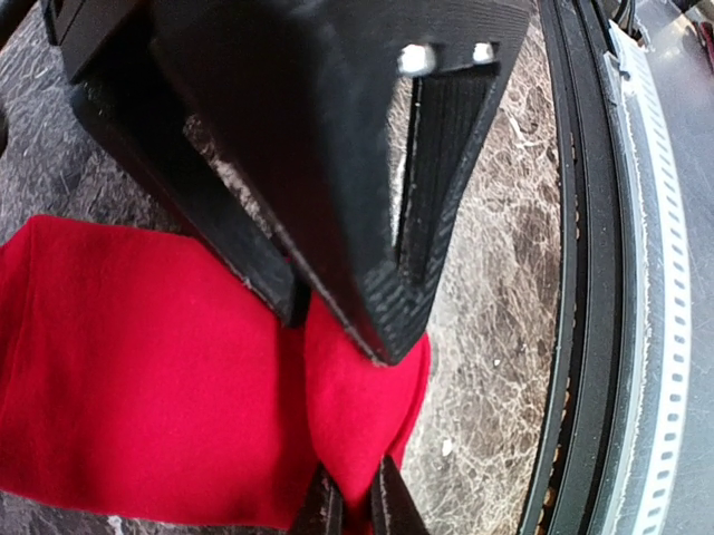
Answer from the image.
The left/right displacement of the red fabric near x=160, y=398 relative to the tool tip is 5.1 centimetres to the left.
